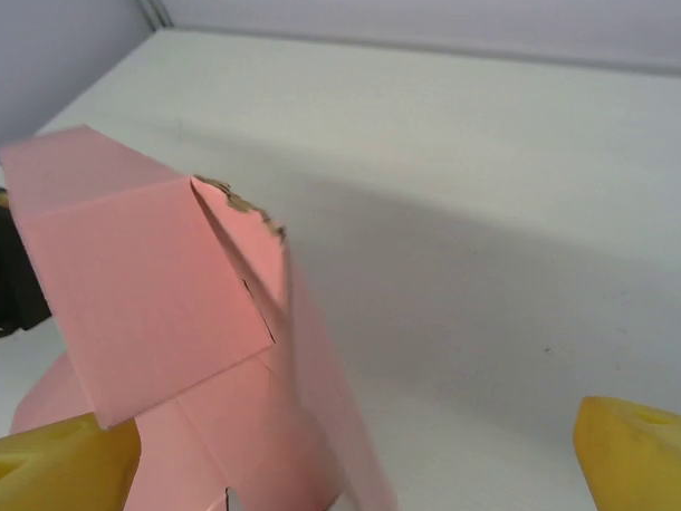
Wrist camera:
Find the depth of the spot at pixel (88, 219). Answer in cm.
approximately 9.0 centimetres
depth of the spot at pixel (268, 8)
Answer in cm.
approximately 62.1 centimetres
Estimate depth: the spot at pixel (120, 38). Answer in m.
approximately 0.703 metres
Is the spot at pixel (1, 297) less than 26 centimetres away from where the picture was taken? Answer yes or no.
yes
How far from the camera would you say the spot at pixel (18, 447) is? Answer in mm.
approximately 75 millimetres
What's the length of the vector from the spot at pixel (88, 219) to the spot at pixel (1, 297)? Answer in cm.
approximately 12.1 centimetres
